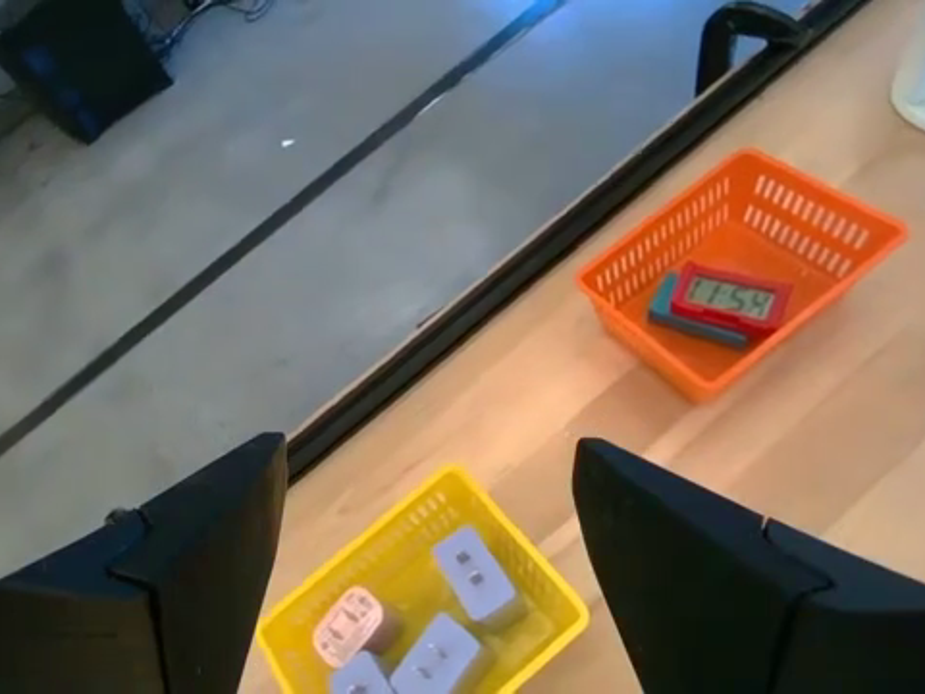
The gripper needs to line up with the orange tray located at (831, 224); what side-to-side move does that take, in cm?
Right 27.6 cm
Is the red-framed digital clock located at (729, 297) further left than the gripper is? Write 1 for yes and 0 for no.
0
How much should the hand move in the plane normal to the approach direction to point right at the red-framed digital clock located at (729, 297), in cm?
Right 21.5 cm and down 4.5 cm
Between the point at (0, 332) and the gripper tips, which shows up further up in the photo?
The point at (0, 332)
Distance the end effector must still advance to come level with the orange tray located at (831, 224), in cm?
Approximately 29.3 cm
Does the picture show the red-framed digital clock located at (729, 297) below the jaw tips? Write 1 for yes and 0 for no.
0
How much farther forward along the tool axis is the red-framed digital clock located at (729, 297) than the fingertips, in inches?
Approximately 11.1 in
